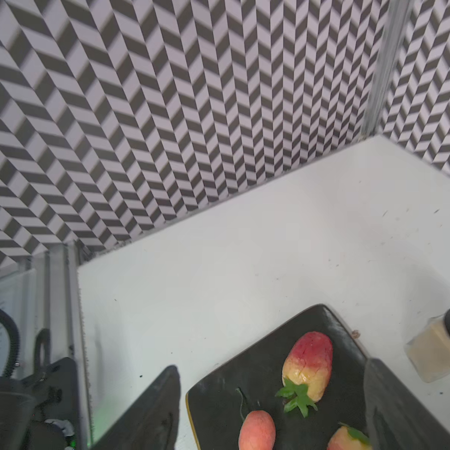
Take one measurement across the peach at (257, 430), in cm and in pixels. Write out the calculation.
True size ≈ 3.5 cm
Edges: (240, 430), (275, 430)
Apparent size = 275 - 240 = 35 px
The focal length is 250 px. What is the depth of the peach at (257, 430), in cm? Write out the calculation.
Depth = focal length * true size / apparent size = 250 * 3.5 / 35 = 25.0 cm
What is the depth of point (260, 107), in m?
0.509
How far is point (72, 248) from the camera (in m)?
0.434
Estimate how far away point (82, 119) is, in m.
0.356
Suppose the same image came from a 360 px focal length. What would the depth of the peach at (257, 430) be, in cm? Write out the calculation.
Depth = focal length * true size / apparent size = 360 * 3.5 / 35 = 36.0 cm
